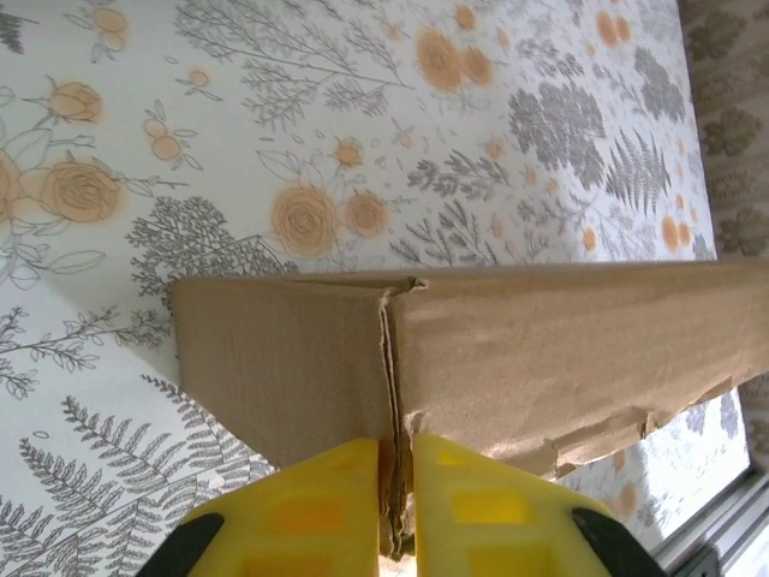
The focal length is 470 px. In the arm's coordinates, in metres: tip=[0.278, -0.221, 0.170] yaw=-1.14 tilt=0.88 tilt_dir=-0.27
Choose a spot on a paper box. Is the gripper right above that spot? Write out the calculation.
Paper box: at (541, 349)
Going straight down, the gripper lands at: (286, 435)
Offset right in the image ≈ 0.051 m
Offset up in the image ≈ 0.024 m
Image right, in the arm's axes = (cos(yaw), sin(yaw)) = (cos(-1.14), sin(-1.14)) = (0.418, -0.909)
Image up, in the arm's axes = (-sin(yaw), cos(yaw)) = (0.909, 0.418)
Move = offset right · image right + offset up · image up = 0.051 · (0.418, -0.909) + 0.024 · (0.909, 0.418) = (0.043, -0.036) m
New position = tip + move = (0.278, -0.221) + (0.043, -0.036) = (0.321, -0.257) m
Distance to move = √(0.043² + (-0.036)²) = 0.056 m
Lined up (within 0.02 m)? 0.056 ≥ 0.02, so no
